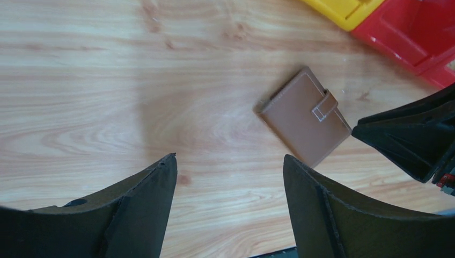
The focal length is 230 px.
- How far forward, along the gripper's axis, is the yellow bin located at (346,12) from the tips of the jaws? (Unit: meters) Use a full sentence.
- Moving straight along its axis, the tool tip reaches the level of the yellow bin located at (346,12) after 0.17 meters.
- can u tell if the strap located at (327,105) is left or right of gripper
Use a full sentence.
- Relative to the gripper, the strap located at (327,105) is on the right.
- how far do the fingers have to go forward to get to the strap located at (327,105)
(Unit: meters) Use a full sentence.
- The strap located at (327,105) lies ahead of the gripper tips, along the gripper axis, by 0.12 meters.
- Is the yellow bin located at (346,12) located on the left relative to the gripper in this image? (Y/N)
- N.
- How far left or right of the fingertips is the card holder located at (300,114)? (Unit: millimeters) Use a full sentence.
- The left/right displacement of the card holder located at (300,114) relative to the tool tip is 82 millimeters to the right.
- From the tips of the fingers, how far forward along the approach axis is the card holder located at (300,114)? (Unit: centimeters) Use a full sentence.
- In the pointing direction, the distance still to close between the jaws and the card holder located at (300,114) is 11 centimeters.
